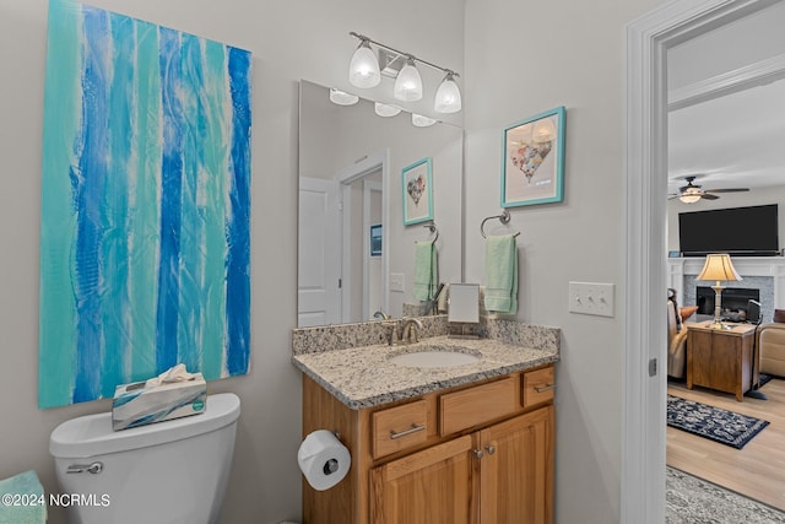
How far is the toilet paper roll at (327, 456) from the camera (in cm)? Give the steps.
Edges: (324, 429), (324, 491)
Physical size ≈ 17.3 cm
Size in pixels = 491 - 429 = 62 px
Focal length ≈ 390 px
Depth = focal length * physical size / size in pixels = 390 * 17.3 / 62 = 108.8 cm
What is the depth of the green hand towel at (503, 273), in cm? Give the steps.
Edges: (501, 235), (501, 313)
Physical size ≈ 34.3 cm
Size in pixels = 313 - 235 = 78 px
Depth = focal length * physical size / size in pixels = 390 * 34.3 / 78 = 171.5 cm
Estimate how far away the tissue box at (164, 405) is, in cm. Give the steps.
Edges: (111, 410), (206, 391)
Physical size ≈ 27.3 cm
Size in pixels = sqrt((206 - 111)^2 + (410 - 391)^2) = 97 px
Depth = focal length * physical size / size in pixels = 390 * 27.3 / 97 = 109.8 cm
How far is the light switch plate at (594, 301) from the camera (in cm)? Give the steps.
Edges: (568, 298), (614, 298)
Physical size ≈ 17.3 cm
Size in pixels = 614 - 568 = 46 px
Depth = focal length * physical size / size in pixels = 390 * 17.3 / 46 = 146.7 cm
